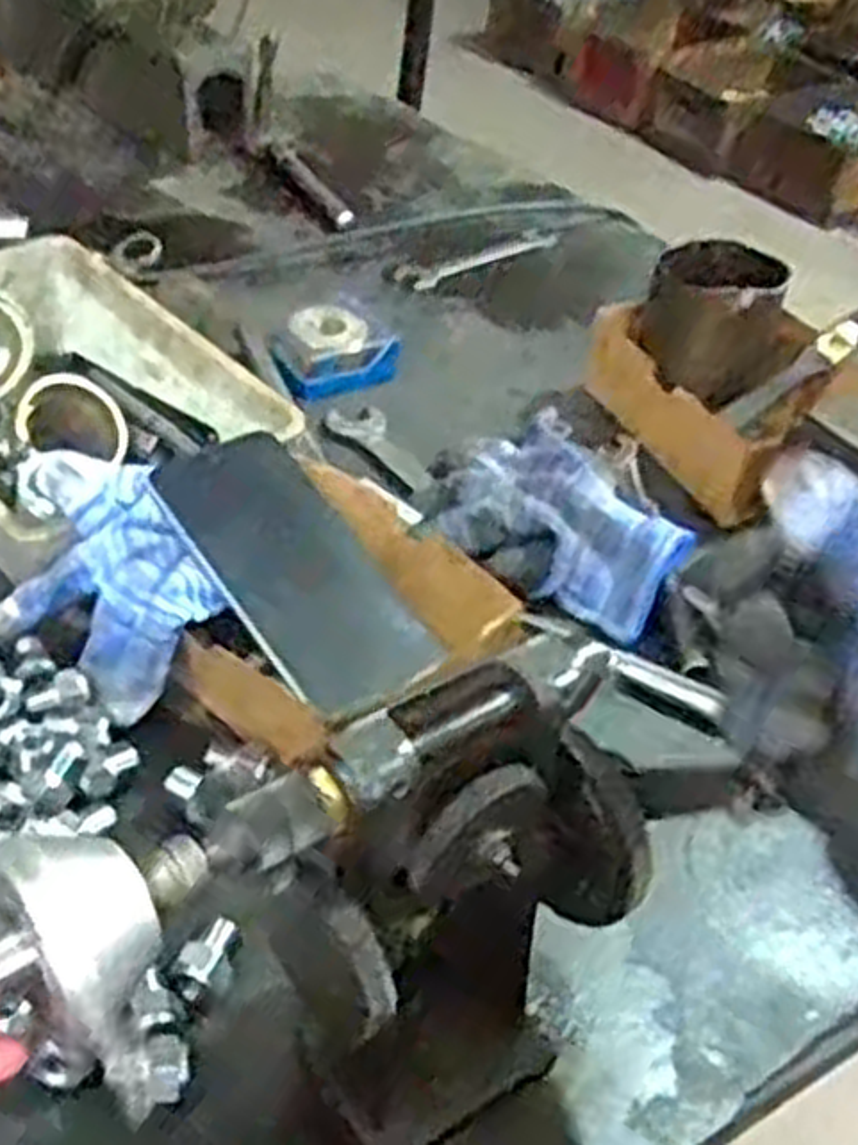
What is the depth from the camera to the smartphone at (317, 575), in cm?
61.6
